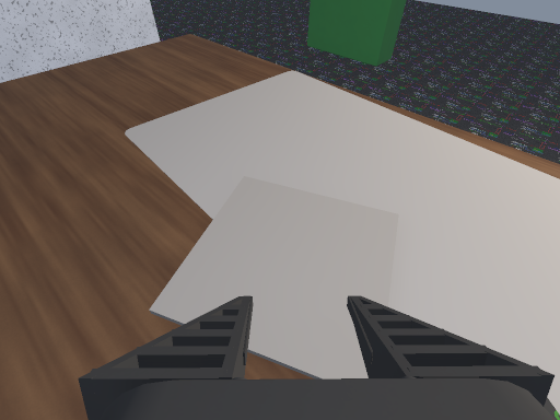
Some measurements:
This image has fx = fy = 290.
**Question:** How far away does the spot at pixel column 467, row 92 sit from the point where this was shot?
**Answer:** 191.3 centimetres

**Question:** How far away does the tile at column 289, row 273 sit from the point where this was shot?
**Answer:** 15.3 centimetres

**Question:** How far away does the spot at pixel column 377, row 37 sit from the point where this was shot?
**Answer:** 209.4 centimetres

**Question:** How far away does the spot at pixel column 261, row 319 sit from the point where this was shot?
**Answer:** 13.6 centimetres

**Question:** How far away does the spot at pixel column 72, row 105 sit from the point where this was shot?
**Answer:** 28.8 centimetres

**Question:** How far away does the spot at pixel column 272, row 311 sit from the point where this was shot?
**Answer:** 13.9 centimetres

**Question:** What's the range from the camera to the spot at pixel column 384, row 58?
**Answer:** 223.9 centimetres

**Question:** For this image, determine the depth of the spot at pixel column 33, row 71.
**Answer:** 43.3 centimetres

